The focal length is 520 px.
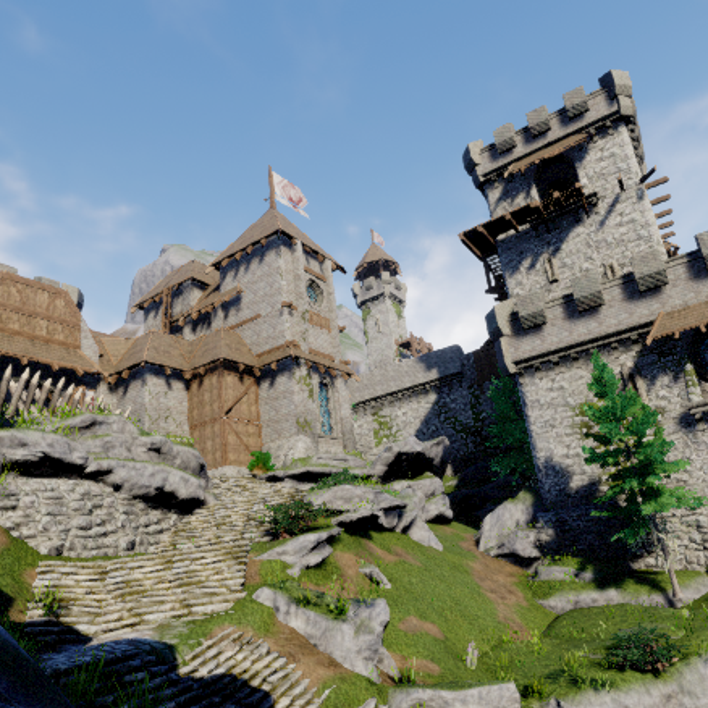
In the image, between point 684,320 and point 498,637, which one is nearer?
point 498,637

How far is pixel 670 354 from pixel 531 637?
48.7ft

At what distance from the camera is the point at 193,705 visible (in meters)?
9.46

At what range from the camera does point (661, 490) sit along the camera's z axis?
19441 millimetres

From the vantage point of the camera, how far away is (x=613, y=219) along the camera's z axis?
106ft

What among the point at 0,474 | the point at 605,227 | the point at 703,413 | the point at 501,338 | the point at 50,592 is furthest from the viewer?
the point at 605,227

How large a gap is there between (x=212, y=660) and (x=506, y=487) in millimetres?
28839

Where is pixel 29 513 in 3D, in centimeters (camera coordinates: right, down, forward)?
(-965, 486, 1630)

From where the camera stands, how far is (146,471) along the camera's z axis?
65.1 ft

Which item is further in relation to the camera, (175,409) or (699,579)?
(175,409)

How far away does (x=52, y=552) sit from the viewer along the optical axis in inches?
640

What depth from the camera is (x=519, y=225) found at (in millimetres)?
35702

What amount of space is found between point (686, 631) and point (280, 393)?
24.8 metres

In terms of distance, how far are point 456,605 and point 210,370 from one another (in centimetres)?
2088

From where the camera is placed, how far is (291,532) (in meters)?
18.9

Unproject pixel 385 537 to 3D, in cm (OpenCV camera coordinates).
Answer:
(145, 810, 2216)

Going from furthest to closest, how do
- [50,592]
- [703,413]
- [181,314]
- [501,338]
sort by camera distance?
1. [181,314]
2. [501,338]
3. [703,413]
4. [50,592]

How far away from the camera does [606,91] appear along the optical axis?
33.9 meters

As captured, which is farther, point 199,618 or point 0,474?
point 0,474

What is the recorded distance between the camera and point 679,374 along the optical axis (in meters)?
23.3

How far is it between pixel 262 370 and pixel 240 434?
187 inches

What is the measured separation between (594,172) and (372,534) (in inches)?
1084

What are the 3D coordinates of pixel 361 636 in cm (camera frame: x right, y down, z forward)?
(22, 726, 1282)
